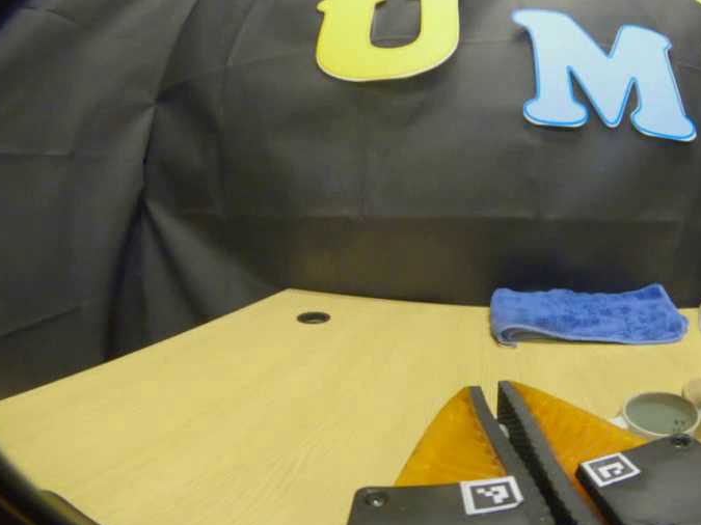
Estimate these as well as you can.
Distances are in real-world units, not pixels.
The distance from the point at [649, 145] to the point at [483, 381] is 23.5 inches.
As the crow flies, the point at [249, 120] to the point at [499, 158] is 21.5 inches.
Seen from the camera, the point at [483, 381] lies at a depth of 13.3 inches.
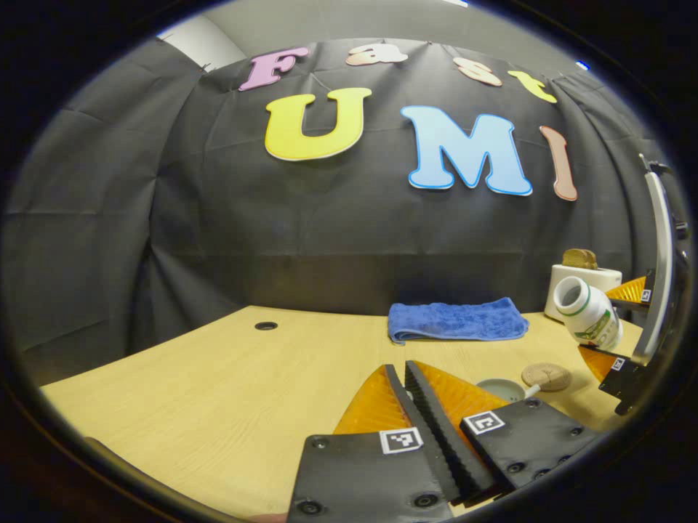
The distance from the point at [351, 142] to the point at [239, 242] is 19.0 inches.
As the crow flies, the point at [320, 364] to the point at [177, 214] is 28.9 inches.
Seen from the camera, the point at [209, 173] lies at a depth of 24.6 inches.
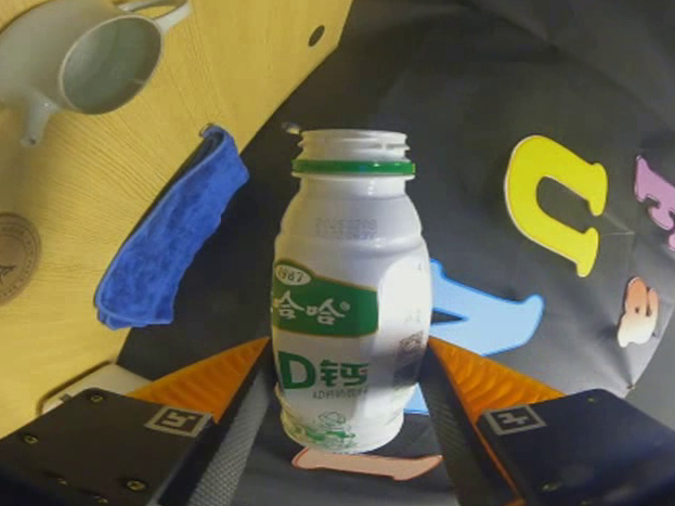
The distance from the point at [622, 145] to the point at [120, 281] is 37.9 inches.
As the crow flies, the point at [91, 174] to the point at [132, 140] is 1.8 inches.
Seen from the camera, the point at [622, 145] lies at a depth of 23.4 inches.
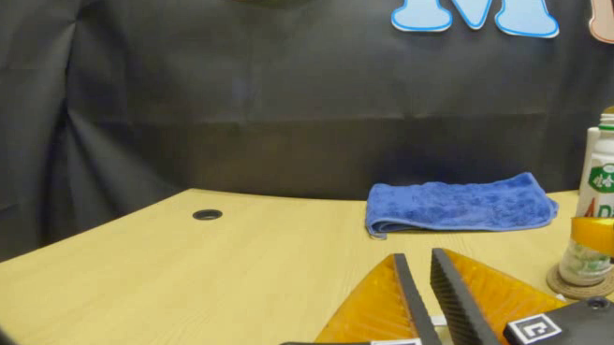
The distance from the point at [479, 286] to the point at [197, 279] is 13.2 inches.
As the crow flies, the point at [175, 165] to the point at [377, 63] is 22.4 inches.
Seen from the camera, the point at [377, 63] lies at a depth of 21.4 inches.
